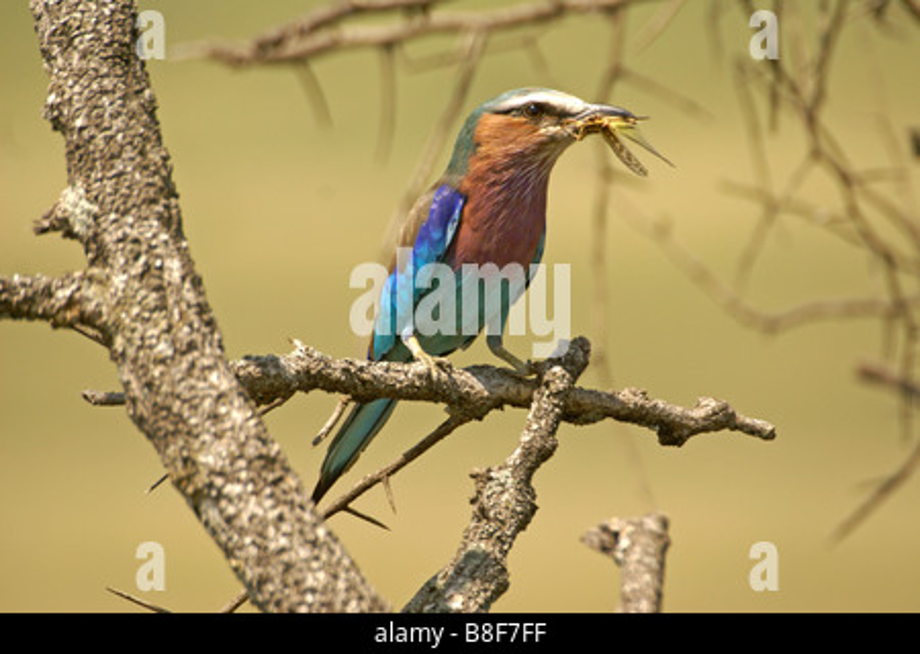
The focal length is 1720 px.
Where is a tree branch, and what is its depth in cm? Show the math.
Pixel: (485, 391)
Endpoints: (232, 366), (775, 432)
Apparent span = √((775 - 232)² + (432 - 366)²) = 547 px
Physical span ≈ 29.1 cm
Depth = focal length × physical span / apparent span = 1720 × 29.1 / 547 = 91.5 cm
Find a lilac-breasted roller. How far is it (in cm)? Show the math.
Pixel: (473, 236)
Endpoints: (313, 497), (563, 97)
Apparent span = √((563 - 313)² + (497 - 97)²) = 472 px
Physical span ≈ 31.4 cm
Depth = focal length × physical span / apparent span = 1720 × 31.4 / 472 = 114.4 cm
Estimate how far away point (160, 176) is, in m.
0.738
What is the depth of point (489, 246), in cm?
113.4
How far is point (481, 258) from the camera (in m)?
1.131
